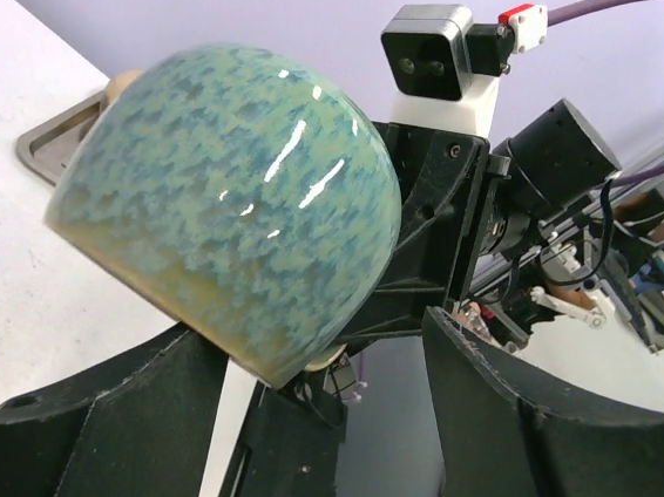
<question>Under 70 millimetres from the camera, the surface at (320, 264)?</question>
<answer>Nope</answer>
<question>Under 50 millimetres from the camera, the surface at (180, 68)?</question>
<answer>Nope</answer>
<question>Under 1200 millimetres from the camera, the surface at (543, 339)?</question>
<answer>Nope</answer>
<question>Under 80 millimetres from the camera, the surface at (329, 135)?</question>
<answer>Nope</answer>
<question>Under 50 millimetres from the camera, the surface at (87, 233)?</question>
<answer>Nope</answer>
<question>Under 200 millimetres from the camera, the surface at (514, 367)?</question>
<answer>Yep</answer>
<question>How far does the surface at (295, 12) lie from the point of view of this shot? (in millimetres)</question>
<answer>Approximately 724 millimetres</answer>
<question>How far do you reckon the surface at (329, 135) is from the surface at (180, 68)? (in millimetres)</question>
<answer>Approximately 41 millimetres</answer>
